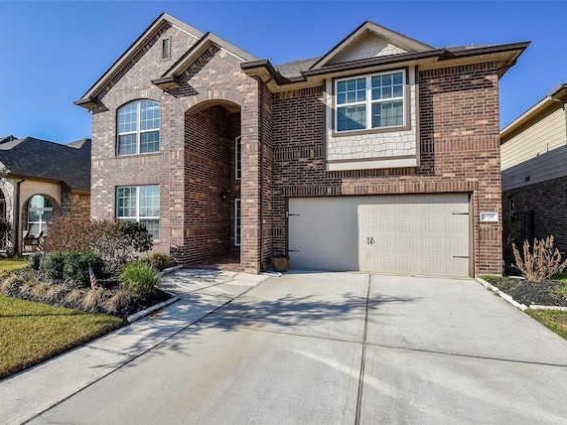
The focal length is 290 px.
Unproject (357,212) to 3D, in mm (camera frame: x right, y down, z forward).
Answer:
(2315, -16, 8981)

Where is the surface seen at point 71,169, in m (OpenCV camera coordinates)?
(-11.37, -2.32, 15.43)

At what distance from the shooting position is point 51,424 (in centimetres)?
249

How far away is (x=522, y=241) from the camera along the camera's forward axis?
11324 mm

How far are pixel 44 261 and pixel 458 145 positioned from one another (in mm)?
11123

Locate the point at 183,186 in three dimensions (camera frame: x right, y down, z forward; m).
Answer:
(-3.25, -0.85, 9.33)

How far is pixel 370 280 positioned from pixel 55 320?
22.3 feet

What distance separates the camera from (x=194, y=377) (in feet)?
10.6

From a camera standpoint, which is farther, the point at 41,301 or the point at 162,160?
the point at 162,160

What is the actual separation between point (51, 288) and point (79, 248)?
2.08 metres

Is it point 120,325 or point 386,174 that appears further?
point 386,174

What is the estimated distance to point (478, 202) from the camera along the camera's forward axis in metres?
7.96

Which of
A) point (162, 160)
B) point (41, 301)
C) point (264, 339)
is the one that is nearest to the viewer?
point (264, 339)

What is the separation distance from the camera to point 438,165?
8.25 metres

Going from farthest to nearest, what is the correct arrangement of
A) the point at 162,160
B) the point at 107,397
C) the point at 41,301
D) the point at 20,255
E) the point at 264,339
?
1. the point at 20,255
2. the point at 162,160
3. the point at 41,301
4. the point at 264,339
5. the point at 107,397

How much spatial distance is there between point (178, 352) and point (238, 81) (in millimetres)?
7762

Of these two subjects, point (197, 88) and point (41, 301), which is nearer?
point (41, 301)

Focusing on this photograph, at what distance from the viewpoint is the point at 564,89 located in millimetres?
9832

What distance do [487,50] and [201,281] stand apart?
9688 mm

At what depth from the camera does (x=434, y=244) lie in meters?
8.33

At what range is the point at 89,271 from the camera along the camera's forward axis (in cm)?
609

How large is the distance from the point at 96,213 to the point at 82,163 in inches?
309

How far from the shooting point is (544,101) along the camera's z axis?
35.2 feet
